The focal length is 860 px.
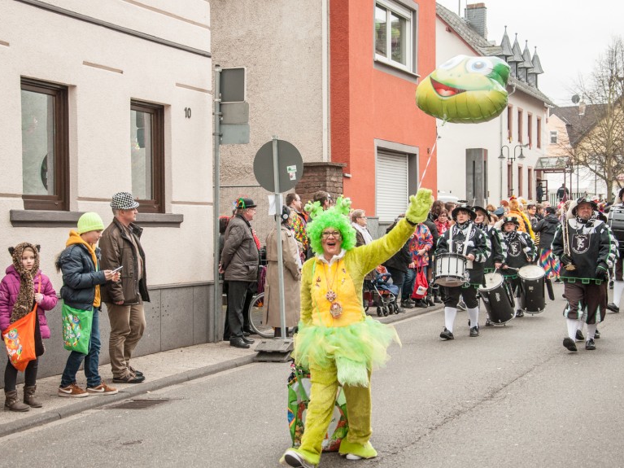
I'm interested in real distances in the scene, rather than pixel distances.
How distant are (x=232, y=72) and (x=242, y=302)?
3.15 metres

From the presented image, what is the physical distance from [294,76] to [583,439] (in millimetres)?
12888

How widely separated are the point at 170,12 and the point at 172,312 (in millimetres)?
4038

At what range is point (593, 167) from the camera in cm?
5333

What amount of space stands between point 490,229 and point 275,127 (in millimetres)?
6793

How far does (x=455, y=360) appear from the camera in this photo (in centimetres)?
1008

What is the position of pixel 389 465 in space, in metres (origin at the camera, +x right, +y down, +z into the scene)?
(0.52, 1.57, 5.80)

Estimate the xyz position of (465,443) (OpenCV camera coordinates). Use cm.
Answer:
(114, 155, 632)

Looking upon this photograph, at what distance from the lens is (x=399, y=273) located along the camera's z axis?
15.2 meters

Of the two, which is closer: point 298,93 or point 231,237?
point 231,237

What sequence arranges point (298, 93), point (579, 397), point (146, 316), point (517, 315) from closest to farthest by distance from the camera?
point (579, 397) → point (146, 316) → point (517, 315) → point (298, 93)

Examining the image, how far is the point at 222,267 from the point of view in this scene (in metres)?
11.9

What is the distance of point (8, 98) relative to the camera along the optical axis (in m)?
8.95

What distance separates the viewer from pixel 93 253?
8370 mm

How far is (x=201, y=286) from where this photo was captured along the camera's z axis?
11.8 m

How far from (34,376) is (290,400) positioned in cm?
304

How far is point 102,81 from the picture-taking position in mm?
10359

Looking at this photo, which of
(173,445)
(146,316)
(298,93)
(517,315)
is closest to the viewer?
(173,445)

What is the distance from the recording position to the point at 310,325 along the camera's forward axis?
243 inches

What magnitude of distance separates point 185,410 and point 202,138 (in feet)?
17.2

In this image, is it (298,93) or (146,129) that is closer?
(146,129)

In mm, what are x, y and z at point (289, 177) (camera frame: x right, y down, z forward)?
(-294, -736, 11067)

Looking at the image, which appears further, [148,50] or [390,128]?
[390,128]
